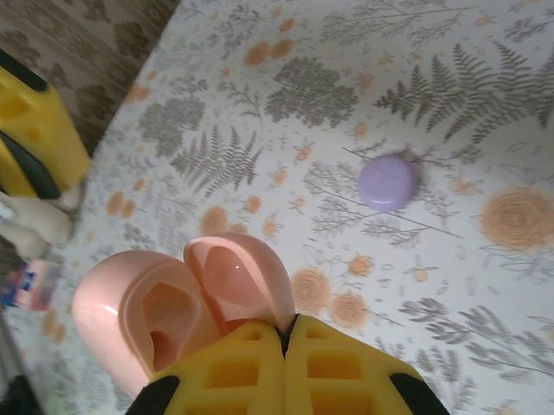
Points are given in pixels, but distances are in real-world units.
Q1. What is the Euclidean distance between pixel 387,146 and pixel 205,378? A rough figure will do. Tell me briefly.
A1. 28 cm

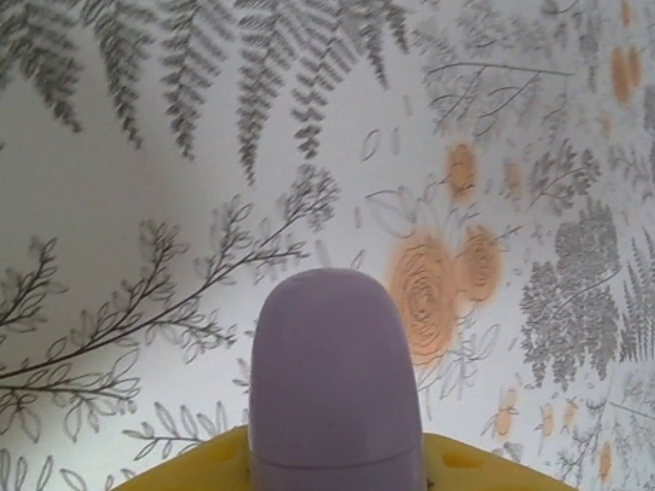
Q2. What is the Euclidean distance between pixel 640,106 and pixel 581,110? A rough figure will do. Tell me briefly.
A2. 13 cm

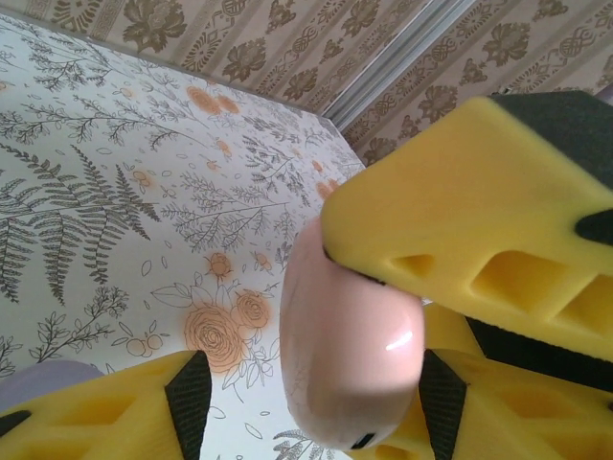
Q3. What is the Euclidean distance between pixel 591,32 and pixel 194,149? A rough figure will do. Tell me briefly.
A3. 60 cm

